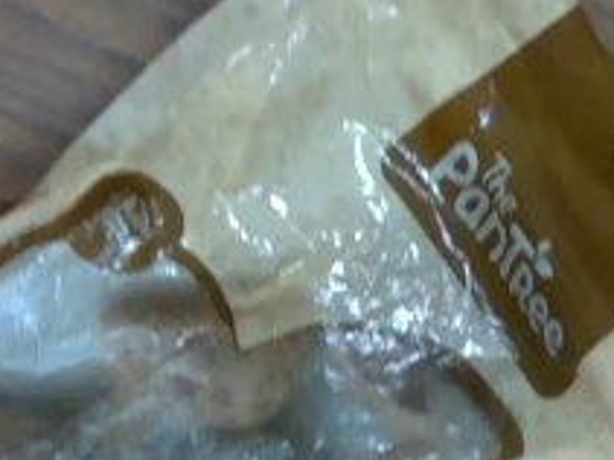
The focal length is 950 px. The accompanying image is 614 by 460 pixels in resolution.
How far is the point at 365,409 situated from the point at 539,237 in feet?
0.186

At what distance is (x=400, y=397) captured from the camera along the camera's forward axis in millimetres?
216

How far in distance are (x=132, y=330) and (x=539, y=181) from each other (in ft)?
0.313

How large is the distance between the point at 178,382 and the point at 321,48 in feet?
0.259

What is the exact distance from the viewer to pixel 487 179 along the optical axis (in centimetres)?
20.7

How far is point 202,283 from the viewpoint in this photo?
21.3 cm

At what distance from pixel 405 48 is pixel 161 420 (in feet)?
0.320

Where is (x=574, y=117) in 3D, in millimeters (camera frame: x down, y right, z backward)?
(-26, 62, -212)

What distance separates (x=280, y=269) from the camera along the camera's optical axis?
212 mm

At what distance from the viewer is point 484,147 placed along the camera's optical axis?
0.675 feet

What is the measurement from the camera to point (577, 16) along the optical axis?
21.6 centimetres

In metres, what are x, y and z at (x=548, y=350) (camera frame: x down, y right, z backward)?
(0.028, 0.056, -0.213)

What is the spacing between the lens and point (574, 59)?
21.4 centimetres

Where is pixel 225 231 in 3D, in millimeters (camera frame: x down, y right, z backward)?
(1, -16, -210)

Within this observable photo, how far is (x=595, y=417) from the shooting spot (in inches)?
8.61

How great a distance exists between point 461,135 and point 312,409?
0.071 m

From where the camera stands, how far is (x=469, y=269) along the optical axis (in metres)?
0.207
